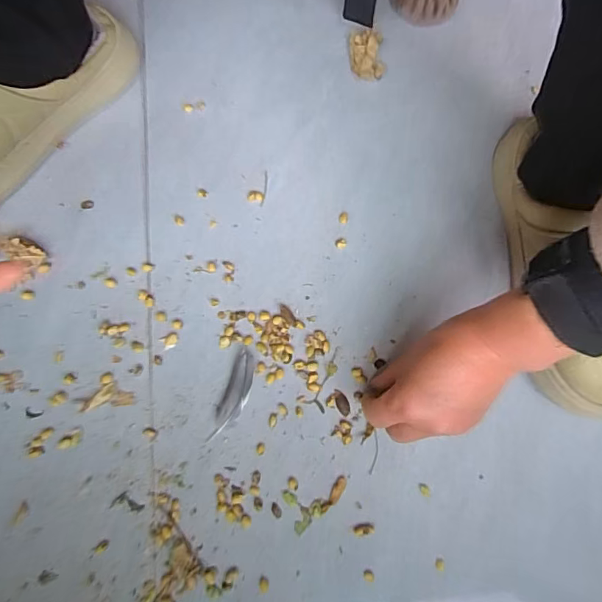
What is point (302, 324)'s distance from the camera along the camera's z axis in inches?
16.02

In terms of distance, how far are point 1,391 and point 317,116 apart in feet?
1.264

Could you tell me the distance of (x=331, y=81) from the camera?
1.542 ft

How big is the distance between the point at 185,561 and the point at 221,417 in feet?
0.367

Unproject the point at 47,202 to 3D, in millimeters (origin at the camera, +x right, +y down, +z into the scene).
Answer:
(-239, -93, 430)

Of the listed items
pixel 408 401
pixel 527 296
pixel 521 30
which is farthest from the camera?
pixel 521 30

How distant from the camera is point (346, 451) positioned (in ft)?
1.253

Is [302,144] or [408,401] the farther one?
[302,144]

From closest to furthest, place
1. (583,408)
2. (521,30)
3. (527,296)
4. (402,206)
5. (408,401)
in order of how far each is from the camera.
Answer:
(527,296), (408,401), (583,408), (402,206), (521,30)

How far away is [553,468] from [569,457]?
1.7cm

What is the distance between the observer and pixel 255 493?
374mm

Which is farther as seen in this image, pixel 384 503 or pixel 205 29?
pixel 205 29

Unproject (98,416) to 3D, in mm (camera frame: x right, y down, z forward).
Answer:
(-172, 98, 387)

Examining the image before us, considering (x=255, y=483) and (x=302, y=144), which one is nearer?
(x=255, y=483)

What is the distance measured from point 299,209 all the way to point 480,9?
0.305m

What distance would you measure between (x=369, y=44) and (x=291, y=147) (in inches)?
5.26

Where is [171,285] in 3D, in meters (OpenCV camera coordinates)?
(-0.118, -0.014, 0.417)

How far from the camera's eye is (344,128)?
45.6 cm

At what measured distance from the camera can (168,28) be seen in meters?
0.492

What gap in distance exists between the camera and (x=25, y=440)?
378 mm

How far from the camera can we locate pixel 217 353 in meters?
0.400

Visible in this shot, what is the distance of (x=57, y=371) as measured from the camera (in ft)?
1.291

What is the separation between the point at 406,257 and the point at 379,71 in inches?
7.81
